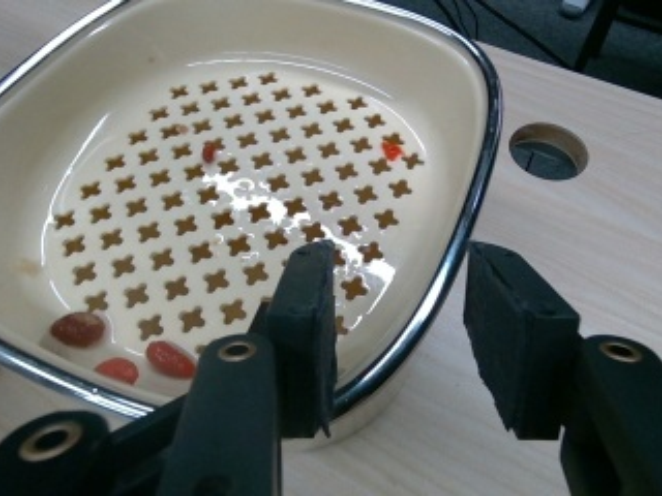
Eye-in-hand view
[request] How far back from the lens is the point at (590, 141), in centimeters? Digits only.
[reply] 28.1
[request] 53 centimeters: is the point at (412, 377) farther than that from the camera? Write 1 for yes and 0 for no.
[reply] 0
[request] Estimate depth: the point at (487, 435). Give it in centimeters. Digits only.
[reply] 19.8
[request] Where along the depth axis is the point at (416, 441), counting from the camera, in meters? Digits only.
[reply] 0.199
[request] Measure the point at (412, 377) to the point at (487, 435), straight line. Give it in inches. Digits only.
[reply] 1.6
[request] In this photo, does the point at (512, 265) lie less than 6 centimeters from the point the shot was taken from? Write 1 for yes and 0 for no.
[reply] 0
